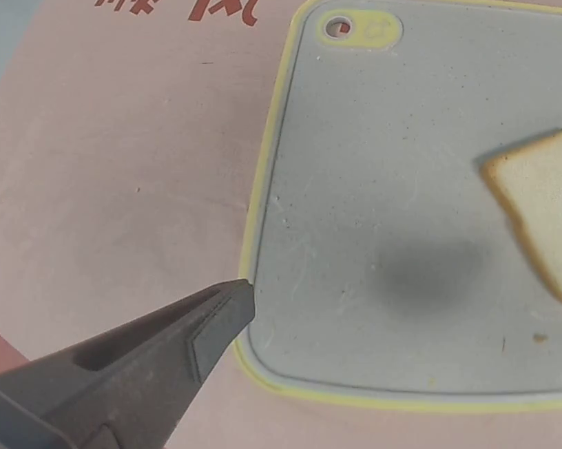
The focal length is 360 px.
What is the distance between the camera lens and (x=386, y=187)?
0.153 meters

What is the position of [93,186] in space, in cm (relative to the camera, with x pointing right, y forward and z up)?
(-10.8, 20.9, 1.6)

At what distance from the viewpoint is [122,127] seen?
20.8 cm

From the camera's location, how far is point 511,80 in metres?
0.138

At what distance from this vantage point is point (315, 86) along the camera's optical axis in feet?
0.557

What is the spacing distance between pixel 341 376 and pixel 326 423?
0.024 metres

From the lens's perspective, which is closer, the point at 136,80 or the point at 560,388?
the point at 560,388

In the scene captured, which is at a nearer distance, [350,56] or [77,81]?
[350,56]

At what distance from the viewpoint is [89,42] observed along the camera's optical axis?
232 millimetres

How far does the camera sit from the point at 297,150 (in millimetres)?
169

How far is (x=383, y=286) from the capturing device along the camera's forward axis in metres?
0.150

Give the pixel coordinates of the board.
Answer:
(366, 163)

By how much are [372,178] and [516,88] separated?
0.084 metres

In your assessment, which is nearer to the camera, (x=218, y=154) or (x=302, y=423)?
(x=302, y=423)

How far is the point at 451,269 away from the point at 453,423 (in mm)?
67

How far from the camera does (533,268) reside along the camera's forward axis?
0.129 m

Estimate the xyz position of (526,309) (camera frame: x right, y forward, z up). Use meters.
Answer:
(0.096, 0.130, -0.042)

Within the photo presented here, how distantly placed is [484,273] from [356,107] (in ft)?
0.313
